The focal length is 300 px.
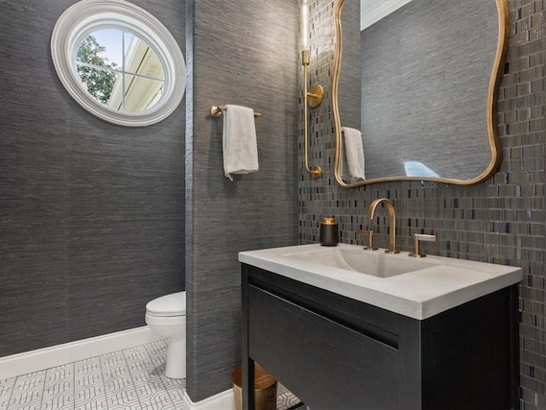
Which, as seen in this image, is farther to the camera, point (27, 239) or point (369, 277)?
point (27, 239)

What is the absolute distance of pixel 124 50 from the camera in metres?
2.33

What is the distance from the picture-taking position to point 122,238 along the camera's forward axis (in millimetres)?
2190

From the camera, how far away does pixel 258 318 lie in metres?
1.15

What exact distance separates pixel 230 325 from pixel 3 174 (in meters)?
1.65

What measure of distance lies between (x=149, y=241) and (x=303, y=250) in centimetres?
146

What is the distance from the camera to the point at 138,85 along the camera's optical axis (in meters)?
2.44

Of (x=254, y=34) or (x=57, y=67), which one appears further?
(x=57, y=67)

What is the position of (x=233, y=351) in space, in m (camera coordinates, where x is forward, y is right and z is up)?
(1.55, -0.21, -0.76)

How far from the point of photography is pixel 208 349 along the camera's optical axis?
1471 millimetres

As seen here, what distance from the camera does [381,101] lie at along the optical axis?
4.35ft

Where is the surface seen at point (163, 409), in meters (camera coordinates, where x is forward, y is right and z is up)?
(1.54, -0.57, -1.06)

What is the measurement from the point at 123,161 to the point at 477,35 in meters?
2.15

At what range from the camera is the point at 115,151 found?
217 cm

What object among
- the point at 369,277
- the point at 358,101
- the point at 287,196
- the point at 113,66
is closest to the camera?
the point at 369,277

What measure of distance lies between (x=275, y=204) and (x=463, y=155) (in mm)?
934

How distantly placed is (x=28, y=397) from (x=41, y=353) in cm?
33

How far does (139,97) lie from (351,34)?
1799 millimetres

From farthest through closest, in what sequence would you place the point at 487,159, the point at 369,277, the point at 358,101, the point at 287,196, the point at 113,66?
1. the point at 113,66
2. the point at 287,196
3. the point at 358,101
4. the point at 487,159
5. the point at 369,277

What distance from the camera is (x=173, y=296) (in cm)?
200

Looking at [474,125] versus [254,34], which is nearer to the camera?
[474,125]

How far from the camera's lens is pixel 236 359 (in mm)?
1564

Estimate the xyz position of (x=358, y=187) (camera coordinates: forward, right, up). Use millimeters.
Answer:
(1443, 405, 82)
